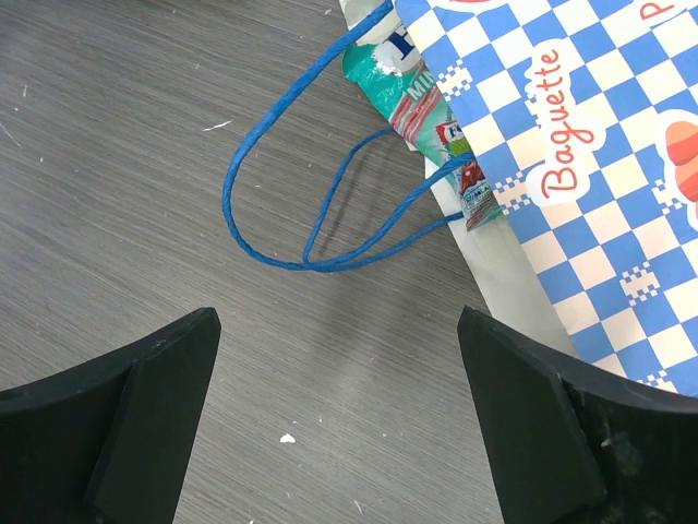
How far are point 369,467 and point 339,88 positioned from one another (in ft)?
0.89

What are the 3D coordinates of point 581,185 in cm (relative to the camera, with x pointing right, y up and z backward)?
(8.4, 2.9, -15.0)

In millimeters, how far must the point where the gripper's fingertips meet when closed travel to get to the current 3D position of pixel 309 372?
164

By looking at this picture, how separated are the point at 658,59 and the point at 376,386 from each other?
229mm

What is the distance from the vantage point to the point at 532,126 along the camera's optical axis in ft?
0.50

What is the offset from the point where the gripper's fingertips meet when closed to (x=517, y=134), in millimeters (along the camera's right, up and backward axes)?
(65, 65, -4)

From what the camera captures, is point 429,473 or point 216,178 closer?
point 429,473

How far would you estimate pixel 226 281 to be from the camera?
31.9 centimetres

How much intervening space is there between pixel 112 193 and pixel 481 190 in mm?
283

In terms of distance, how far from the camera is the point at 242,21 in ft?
1.12

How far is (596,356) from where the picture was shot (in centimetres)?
14.8

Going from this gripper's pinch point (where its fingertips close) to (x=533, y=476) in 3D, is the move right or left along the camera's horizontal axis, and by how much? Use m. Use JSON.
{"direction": "right", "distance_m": 0.044}

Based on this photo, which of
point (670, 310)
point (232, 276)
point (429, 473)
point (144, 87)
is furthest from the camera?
point (144, 87)

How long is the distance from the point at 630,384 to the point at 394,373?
217mm

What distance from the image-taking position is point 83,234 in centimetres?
34.3

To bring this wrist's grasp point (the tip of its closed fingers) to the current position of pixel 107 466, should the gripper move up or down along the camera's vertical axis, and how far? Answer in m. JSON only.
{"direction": "down", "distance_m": 0.020}

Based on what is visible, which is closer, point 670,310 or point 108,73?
point 670,310

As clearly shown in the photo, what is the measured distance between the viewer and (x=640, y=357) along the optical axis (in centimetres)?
14.6

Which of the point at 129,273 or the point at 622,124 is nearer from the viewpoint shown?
the point at 622,124

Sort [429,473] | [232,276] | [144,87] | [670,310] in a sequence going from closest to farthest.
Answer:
[670,310] < [429,473] < [232,276] < [144,87]

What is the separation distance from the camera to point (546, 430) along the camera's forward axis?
86mm

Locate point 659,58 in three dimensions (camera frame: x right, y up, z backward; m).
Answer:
(0.109, 0.072, -0.146)

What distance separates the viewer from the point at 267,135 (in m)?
0.33

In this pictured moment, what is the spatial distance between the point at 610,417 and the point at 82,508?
91mm

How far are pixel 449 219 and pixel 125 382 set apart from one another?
9.61 inches

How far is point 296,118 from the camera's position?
32.4 cm

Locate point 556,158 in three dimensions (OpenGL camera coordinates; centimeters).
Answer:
(7.6, 3.8, -15.1)
